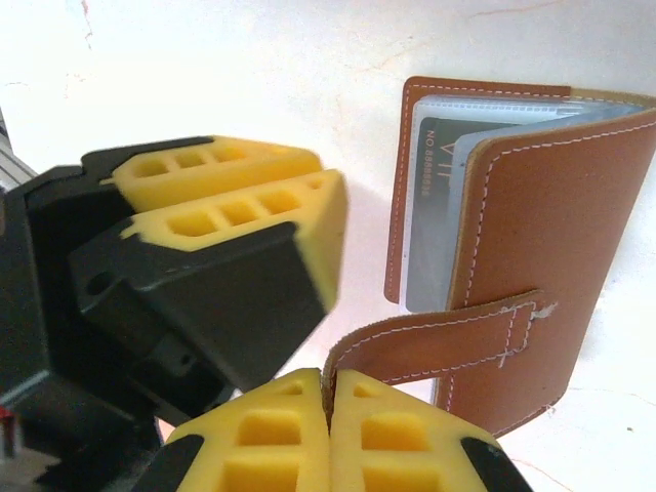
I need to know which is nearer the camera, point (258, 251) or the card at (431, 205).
point (258, 251)
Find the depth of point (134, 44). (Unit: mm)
253 millimetres
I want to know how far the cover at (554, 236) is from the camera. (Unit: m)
0.115 metres
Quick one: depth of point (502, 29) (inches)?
5.3 inches
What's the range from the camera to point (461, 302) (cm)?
11.1 centimetres
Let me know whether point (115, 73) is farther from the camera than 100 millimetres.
yes
